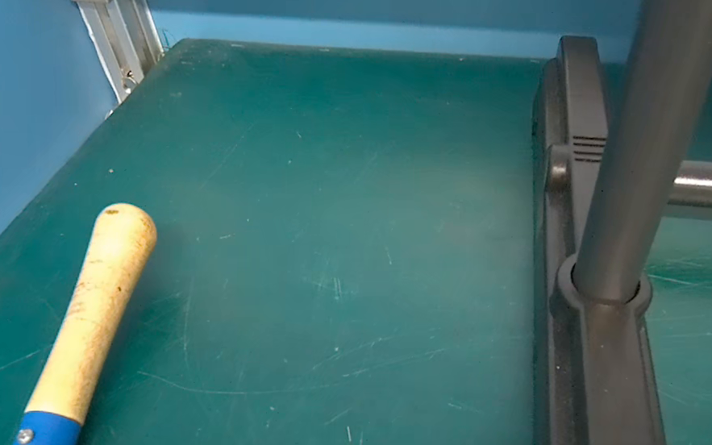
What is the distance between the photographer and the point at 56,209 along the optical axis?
0.300 meters

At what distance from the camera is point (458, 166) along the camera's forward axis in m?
0.292

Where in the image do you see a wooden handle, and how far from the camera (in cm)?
(93, 320), 20.8 cm

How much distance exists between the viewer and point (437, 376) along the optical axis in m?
0.197

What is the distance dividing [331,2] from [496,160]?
171 millimetres

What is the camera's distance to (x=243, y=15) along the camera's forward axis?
421 mm

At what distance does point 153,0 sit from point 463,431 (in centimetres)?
36.9

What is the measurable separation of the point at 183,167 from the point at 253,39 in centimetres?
14.7

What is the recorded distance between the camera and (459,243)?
0.249 metres

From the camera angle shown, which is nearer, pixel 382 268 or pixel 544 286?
pixel 544 286

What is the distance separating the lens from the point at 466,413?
18.3cm

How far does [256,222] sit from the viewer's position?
0.274 meters

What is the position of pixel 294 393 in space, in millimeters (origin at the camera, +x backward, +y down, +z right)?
(-199, 60, -22)

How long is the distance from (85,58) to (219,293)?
253mm

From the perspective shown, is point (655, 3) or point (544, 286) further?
point (544, 286)

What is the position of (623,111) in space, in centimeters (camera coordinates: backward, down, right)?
(-13.3, -2.5, 6.7)

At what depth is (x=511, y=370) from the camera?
0.194m

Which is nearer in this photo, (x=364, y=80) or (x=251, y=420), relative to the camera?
(x=251, y=420)
